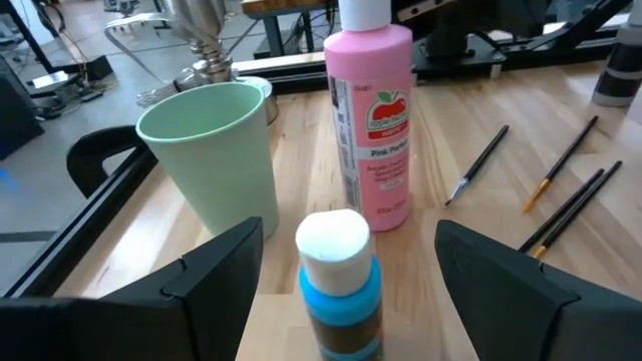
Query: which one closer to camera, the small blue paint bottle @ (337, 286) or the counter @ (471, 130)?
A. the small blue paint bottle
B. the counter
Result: A. the small blue paint bottle
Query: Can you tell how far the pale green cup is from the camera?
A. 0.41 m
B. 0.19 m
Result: B. 0.19 m
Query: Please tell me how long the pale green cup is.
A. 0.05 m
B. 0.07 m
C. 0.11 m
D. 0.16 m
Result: C. 0.11 m
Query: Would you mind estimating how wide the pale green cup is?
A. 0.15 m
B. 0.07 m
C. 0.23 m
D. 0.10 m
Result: B. 0.07 m
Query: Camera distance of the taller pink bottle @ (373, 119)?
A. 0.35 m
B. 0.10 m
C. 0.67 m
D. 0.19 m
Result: D. 0.19 m
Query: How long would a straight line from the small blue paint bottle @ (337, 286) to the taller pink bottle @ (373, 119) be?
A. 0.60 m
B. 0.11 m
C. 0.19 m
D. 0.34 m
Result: B. 0.11 m
